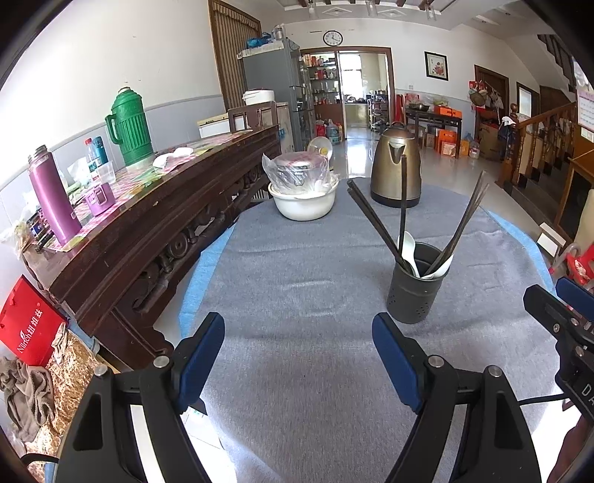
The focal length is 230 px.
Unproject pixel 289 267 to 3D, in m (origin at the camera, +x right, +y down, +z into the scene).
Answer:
(-0.014, 0.025, 0.443)

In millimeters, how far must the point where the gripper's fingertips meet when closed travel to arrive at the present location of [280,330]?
218

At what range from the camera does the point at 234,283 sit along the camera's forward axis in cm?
42.3

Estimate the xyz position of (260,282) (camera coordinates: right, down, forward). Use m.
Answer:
(-0.066, 0.052, 0.419)

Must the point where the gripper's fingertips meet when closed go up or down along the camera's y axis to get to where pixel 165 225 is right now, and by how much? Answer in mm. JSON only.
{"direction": "up", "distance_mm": 93}

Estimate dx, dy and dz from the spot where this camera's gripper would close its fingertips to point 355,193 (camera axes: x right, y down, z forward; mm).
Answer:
(61, -98, 94)

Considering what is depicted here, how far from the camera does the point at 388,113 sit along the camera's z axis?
368.4 cm

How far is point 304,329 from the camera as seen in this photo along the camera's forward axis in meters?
0.33

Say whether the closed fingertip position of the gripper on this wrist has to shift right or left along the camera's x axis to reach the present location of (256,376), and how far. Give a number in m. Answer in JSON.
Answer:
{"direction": "left", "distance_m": 0.054}

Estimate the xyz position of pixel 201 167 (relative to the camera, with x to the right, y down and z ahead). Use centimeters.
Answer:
(-22.5, -20.5, 47.7)

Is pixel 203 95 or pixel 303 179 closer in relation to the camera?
pixel 303 179

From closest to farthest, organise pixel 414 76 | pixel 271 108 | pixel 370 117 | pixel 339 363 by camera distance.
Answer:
pixel 339 363
pixel 271 108
pixel 414 76
pixel 370 117

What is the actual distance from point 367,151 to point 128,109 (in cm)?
348.0

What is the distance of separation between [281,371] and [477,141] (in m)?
5.19

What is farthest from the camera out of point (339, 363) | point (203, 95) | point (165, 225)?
point (203, 95)

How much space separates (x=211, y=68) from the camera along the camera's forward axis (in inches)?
65.71

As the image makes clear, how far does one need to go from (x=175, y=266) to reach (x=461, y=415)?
576 millimetres

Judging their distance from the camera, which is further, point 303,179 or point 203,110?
point 203,110

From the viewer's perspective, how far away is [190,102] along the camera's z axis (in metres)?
1.54

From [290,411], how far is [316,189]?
1.452 feet

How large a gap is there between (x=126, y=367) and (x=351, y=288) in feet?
1.49

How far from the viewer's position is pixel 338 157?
3.08 meters

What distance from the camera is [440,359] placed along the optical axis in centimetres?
6.8

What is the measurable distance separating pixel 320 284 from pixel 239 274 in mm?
163

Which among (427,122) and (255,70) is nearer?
(255,70)

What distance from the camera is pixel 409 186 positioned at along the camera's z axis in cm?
54.2

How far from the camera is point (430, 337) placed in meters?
0.28
